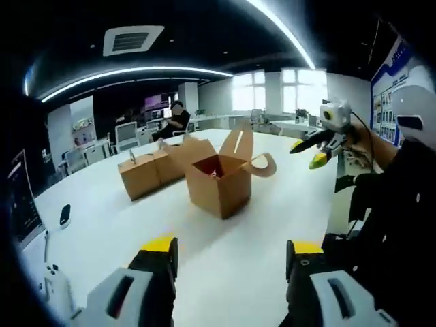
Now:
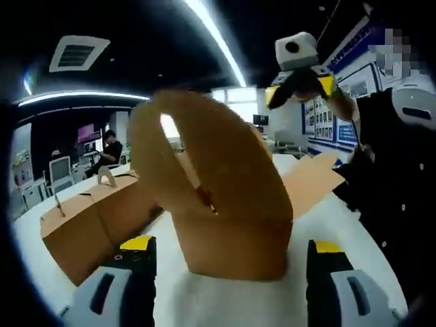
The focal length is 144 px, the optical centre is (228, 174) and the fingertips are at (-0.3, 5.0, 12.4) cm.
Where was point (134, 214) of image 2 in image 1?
[176, 169]
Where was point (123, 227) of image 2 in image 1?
[168, 175]
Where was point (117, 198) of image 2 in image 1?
[168, 158]
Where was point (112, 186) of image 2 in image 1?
[166, 151]
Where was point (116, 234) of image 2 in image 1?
[163, 177]
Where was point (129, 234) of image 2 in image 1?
[171, 179]
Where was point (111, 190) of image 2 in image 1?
[165, 153]
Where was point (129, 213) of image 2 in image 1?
[174, 168]
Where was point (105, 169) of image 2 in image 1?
[164, 141]
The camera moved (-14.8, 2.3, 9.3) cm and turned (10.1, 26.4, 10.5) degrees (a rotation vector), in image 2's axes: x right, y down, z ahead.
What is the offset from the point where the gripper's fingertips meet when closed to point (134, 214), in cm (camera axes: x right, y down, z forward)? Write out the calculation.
Same point in image 1: (176, 169)
Lens distortion: too large to triangulate
Estimated depth ≈ 18.9 cm
Right of the camera ≈ -15.1 cm
Down from the camera ≈ 6.5 cm
From the fingertips = (right, down, depth) - fingertips = (-15.1, 6.5, 18.9) - (-0.3, 5.0, 12.4) = (-14.8, 1.5, 6.5) cm
Between the fingers? no
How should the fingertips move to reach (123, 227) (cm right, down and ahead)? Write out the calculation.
Same point in image 1: (168, 175)
Lens distortion: too large to triangulate
Estimated depth ≈ 16.1 cm
Right of the camera ≈ -15.6 cm
Down from the camera ≈ 7.9 cm
From the fingertips = (right, down, depth) - fingertips = (-15.6, 7.9, 16.1) - (-0.3, 5.0, 12.4) = (-15.3, 2.9, 3.7) cm
Between the fingers? no
